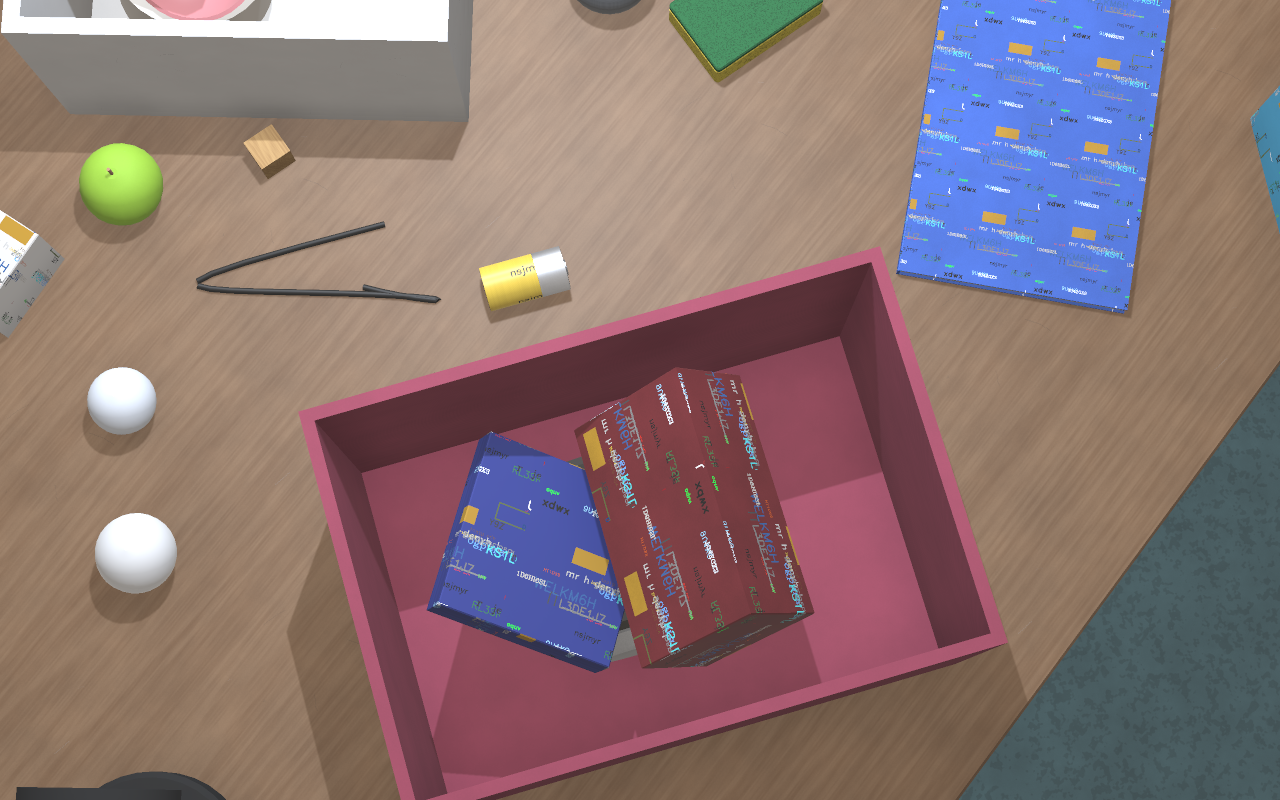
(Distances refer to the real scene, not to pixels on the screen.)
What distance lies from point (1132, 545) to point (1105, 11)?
0.403 m

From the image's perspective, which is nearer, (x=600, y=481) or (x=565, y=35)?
(x=600, y=481)

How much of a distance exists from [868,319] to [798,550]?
0.661ft

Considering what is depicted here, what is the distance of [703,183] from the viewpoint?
60.70 inches

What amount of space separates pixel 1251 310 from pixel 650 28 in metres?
0.495

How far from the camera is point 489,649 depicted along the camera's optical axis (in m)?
1.475

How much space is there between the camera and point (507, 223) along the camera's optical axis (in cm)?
153.6

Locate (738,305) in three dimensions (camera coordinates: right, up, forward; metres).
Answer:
(0.063, 0.060, 1.316)

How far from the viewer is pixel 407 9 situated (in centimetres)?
156.5

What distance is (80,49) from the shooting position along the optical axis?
55.70 inches

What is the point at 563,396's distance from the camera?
1.439 metres

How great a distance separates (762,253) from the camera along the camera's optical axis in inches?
60.31

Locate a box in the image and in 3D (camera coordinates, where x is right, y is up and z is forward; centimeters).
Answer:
(530, 557), at (-7.2, -10.3, 135.4)

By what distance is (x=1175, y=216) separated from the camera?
153.6 centimetres

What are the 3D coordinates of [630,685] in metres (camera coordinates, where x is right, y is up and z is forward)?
(-0.007, -0.203, 1.470)

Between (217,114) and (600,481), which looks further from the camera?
(217,114)

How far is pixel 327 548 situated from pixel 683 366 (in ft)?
0.951

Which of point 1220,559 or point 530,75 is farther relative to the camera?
point 1220,559
